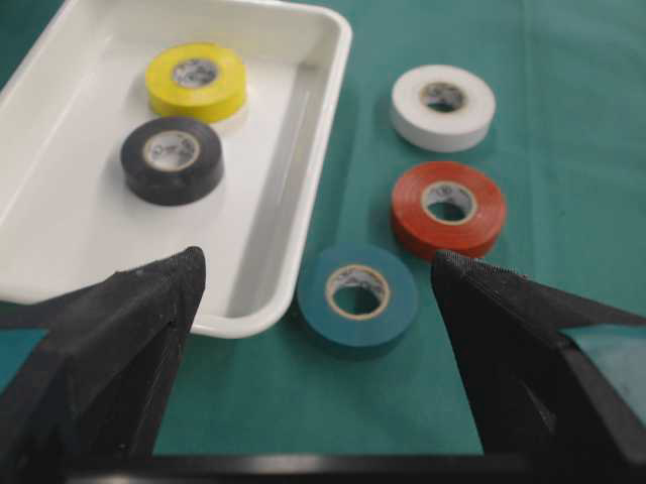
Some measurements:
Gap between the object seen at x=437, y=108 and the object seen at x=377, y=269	10.9 cm
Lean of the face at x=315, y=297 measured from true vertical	88 deg
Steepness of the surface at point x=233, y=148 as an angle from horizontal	0 deg
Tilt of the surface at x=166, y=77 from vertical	87 deg
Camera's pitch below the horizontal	54 deg
